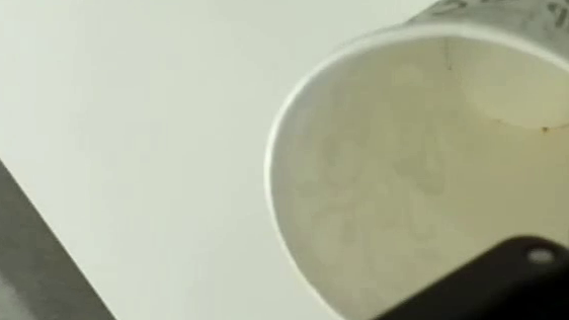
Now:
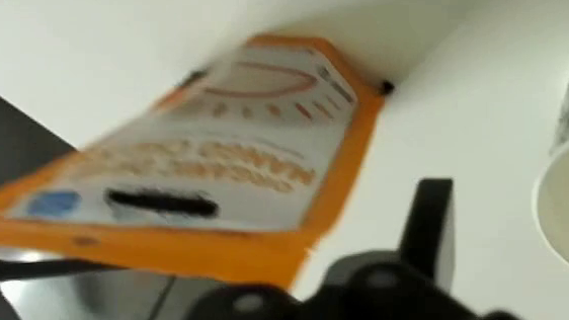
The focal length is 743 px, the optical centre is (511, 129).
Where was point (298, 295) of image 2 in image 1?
[6, 157]
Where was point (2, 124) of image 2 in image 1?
out of view
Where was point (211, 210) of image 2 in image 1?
out of view
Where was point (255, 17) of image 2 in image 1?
out of view
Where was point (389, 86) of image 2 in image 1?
out of view
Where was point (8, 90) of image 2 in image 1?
out of view
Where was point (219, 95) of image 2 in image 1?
out of view
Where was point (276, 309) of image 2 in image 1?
on the gripper
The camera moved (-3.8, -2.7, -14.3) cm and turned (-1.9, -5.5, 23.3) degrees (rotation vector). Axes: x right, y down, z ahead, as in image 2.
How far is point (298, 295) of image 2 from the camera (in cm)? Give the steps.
Same point in image 1: (6, 157)
Lens distortion: small
Without the rotation = (6, 157) rotated by (1.9, 5.5, -23.3) degrees = (148, 304)
Shift in x = 148 - 298 = -150 px
Pixels from centre = 148 - 511 = -363 px
Depth = (focal length * move right - pixels from centre * move ahead) / shift = (743 * (-3.8) - (-363) * (-14.3)) / (-150) = (-2823.4 - 5190.9) / (-150) = -8014.3 / (-150) = 53.4 cm
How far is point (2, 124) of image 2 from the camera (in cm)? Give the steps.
Same point in image 1: out of view, so can't triangulate
Depth ≈ 146.0 cm
